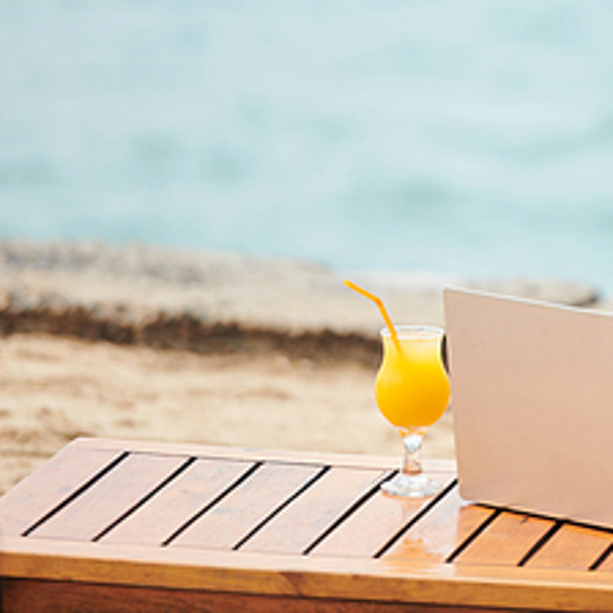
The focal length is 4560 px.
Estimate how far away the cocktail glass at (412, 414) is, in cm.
483.9
